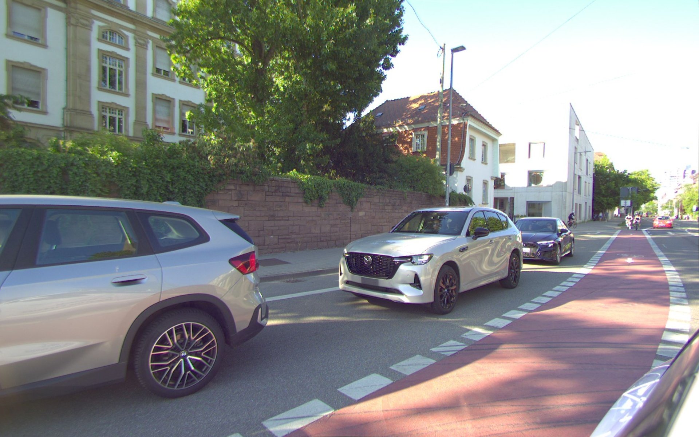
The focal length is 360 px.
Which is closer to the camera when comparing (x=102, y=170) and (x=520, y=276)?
(x=520, y=276)

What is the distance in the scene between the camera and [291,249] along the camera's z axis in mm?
12220

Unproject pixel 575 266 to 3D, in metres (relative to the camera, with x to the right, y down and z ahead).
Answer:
(6.69, 1.44, 10.50)

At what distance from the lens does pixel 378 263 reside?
5716 millimetres

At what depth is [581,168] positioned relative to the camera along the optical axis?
48.6 metres

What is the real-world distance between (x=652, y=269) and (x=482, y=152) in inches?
824

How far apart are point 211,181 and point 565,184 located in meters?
42.5

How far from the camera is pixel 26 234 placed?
2.56 m

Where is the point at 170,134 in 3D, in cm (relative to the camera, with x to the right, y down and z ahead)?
(-1469, -646, 3039)

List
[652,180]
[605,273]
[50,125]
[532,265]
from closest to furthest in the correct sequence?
[605,273], [532,265], [50,125], [652,180]

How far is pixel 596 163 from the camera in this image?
70053mm

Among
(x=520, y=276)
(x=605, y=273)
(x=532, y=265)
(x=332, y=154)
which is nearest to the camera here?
(x=520, y=276)

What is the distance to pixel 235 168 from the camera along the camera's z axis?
10.6m

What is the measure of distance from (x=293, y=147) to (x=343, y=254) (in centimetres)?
1001

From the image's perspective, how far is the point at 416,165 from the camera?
2001 cm

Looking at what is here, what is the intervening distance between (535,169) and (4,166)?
47.1 m

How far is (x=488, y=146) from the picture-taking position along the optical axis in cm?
3047

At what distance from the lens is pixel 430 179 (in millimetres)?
19592

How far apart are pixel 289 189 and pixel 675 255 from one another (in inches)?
547

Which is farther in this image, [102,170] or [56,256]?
[102,170]

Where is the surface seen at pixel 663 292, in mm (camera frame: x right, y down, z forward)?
(6148, 1461, 6964)

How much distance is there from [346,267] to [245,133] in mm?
9516
